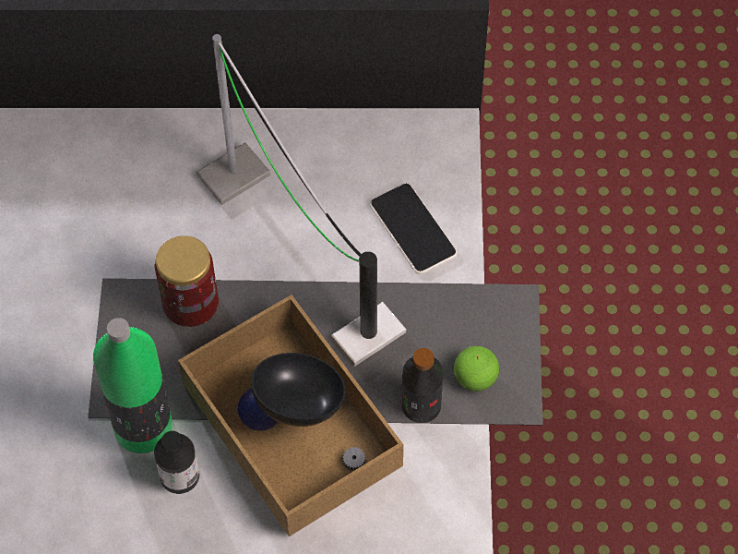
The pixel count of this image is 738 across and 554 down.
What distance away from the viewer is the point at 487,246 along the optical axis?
152.97 inches

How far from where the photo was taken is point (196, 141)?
3.034 metres

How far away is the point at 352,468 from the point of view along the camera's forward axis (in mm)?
2724

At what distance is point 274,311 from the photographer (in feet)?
9.178

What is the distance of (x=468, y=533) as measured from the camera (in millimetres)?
2689

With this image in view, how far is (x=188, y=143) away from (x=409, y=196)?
375mm

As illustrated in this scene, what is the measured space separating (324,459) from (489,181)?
1.352 metres

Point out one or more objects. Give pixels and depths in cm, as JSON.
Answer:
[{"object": "phone", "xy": [413, 228], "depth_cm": 293.9}]

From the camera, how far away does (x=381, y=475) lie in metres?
2.716

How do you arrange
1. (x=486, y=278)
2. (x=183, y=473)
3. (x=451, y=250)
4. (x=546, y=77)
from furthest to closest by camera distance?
(x=546, y=77) → (x=486, y=278) → (x=451, y=250) → (x=183, y=473)

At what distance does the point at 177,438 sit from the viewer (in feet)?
8.633

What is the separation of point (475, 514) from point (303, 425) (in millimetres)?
286

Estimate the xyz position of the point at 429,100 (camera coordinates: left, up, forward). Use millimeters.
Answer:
(-103, 302, 3170)

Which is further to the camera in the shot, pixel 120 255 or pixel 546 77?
pixel 546 77

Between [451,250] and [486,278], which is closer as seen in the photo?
[451,250]

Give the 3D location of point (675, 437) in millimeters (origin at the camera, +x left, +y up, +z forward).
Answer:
(-606, -316, 3664)

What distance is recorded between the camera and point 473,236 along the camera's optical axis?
2940 mm

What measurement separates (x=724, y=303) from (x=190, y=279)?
146.6cm
